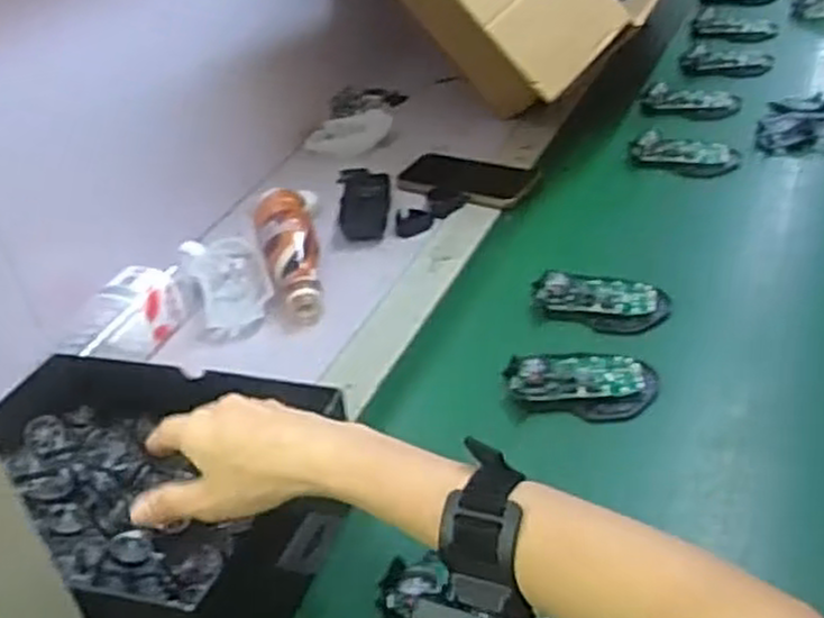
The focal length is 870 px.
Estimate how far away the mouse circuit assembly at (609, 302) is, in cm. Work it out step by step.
Endpoints: (531, 295), (670, 313)
Physical size ≈ 12.6 cm
Size in pixels = √((670 − 531)² + (313 − 295)²) = 140 px
Distance = focal length × physical size / size in pixels = 870 × 12.6 / 140 = 78.3 cm
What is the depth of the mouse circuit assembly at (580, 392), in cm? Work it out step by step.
Endpoints: (505, 383), (658, 392)
Physical size ≈ 12.1 cm
Size in pixels = √((658 − 505)² + (392 − 383)²) = 153 px
Distance = focal length × physical size / size in pixels = 870 × 12.1 / 153 = 68.8 cm
